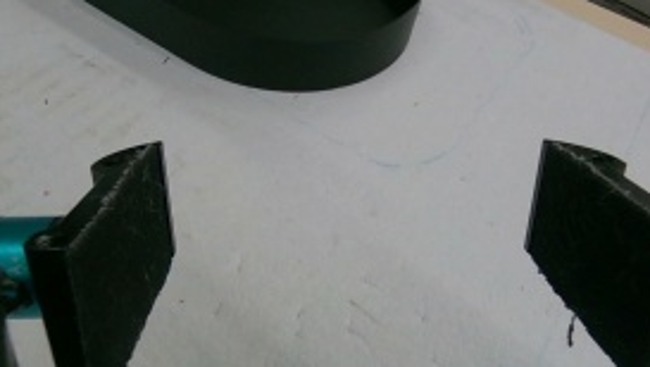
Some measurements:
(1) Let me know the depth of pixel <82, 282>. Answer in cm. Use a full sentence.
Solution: The estimated depth of pixel <82, 282> from the camera is 7.4 cm.
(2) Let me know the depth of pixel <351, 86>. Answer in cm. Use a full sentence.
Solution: The estimated depth of pixel <351, 86> from the camera is 26.5 cm.
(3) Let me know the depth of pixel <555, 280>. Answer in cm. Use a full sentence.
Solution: The estimated depth of pixel <555, 280> from the camera is 10.8 cm.
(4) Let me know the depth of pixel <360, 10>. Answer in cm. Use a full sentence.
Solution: The estimated depth of pixel <360, 10> from the camera is 31.1 cm.
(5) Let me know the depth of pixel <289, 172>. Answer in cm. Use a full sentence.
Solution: The estimated depth of pixel <289, 172> from the camera is 22.2 cm.
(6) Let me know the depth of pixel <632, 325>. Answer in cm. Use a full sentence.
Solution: The estimated depth of pixel <632, 325> from the camera is 8.4 cm.
